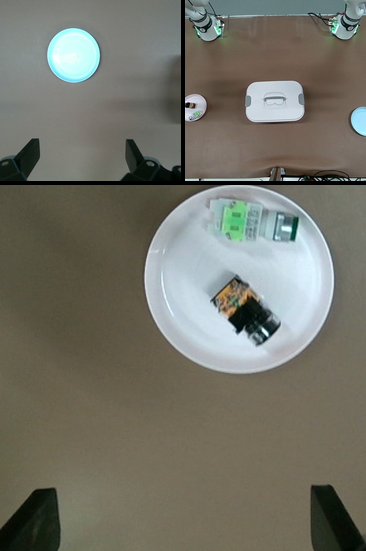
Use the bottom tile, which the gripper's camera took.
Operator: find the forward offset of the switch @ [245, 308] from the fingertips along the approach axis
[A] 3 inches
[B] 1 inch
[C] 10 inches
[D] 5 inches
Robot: [C] 10 inches
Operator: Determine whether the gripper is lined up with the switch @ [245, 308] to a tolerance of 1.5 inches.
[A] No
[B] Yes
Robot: [A] No
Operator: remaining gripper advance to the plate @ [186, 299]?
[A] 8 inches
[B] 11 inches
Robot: [B] 11 inches
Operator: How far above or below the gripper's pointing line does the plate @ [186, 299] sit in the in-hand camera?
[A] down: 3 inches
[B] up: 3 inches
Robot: [B] up: 3 inches
